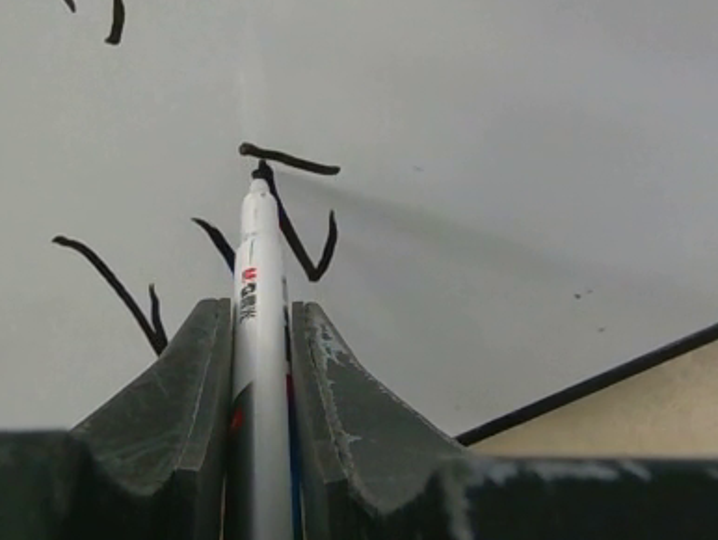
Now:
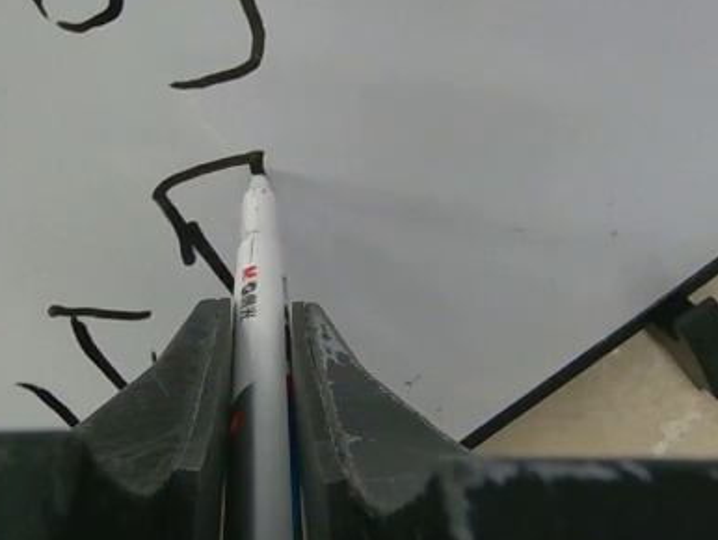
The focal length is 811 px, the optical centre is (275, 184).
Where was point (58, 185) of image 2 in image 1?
[279, 15]
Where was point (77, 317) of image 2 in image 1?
[265, 161]
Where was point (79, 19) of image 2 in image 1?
out of view
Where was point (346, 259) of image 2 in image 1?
[549, 151]
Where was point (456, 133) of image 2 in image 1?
[701, 32]
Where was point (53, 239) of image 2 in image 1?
[261, 73]
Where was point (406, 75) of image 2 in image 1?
out of view
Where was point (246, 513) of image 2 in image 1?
on the gripper
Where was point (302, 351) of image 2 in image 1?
on the gripper
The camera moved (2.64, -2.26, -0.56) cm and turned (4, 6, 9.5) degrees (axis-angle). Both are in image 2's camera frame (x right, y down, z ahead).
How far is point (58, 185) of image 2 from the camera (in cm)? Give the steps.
In image 1: (279, 15)
Lens distortion: small
Corrected for the turn = (279, 15) rotated by (-4, -6, -9.5) degrees = (171, 81)
Shift in x = 171 - 58 = 113 px
Pixels from centre = 171 - 275 = -104 px
Depth = (focal length * move right - pixels from centre * move ahead) / shift = (811 * 2.64 - (-104) * (-0.56)) / 113 = (2141.04 - 58.24) / 113 = 2082.8 / 113 = 18.4 cm
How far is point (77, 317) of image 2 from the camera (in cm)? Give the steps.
In image 1: (265, 161)
Lens distortion: small
Corrected for the turn = (265, 161) rotated by (-4, -6, -9.5) degrees = (181, 227)
Shift in x = 181 - 77 = 104 px
Pixels from centre = 181 - 275 = -94 px
Depth = (focal length * move right - pixels from centre * move ahead) / shift = (811 * 2.64 - (-94) * (-0.56)) / 104 = (2141.04 - 52.64) / 104 = 2088.4 / 104 = 20.1 cm
